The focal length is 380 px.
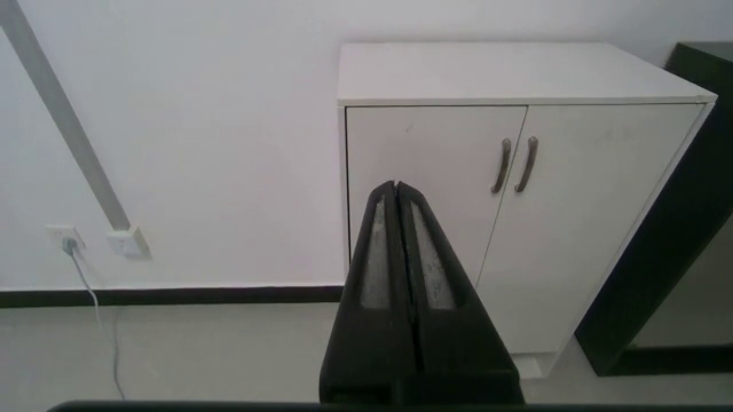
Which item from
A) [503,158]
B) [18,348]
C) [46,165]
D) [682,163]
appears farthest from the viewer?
[18,348]

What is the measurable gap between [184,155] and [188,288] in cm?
44.9

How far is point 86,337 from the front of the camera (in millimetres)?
1040

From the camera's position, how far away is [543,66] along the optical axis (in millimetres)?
570

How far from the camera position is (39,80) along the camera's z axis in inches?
27.04

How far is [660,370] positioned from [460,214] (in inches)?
33.05

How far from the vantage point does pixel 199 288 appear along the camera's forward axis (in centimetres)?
107.4

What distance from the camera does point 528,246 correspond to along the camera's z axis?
2.121 ft

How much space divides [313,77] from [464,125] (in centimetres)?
35.3

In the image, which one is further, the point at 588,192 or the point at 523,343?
the point at 523,343

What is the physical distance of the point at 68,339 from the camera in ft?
3.40

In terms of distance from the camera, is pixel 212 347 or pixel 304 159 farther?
pixel 212 347

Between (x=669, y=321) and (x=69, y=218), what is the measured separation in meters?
1.41

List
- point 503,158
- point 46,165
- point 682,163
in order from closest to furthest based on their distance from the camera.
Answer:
point 503,158, point 682,163, point 46,165

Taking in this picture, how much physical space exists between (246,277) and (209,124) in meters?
0.47

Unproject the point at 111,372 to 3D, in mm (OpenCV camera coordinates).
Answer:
(-660, 421, 968)

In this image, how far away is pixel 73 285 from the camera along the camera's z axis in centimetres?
106.2

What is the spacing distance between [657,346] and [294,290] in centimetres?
93.4

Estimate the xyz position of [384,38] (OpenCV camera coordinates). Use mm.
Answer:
(34, -314, 680)

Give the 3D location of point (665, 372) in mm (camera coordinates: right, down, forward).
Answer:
(795, 428, 984)

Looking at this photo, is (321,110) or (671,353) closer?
(321,110)

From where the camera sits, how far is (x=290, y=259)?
3.362 feet

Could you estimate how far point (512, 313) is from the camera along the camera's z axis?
773 mm
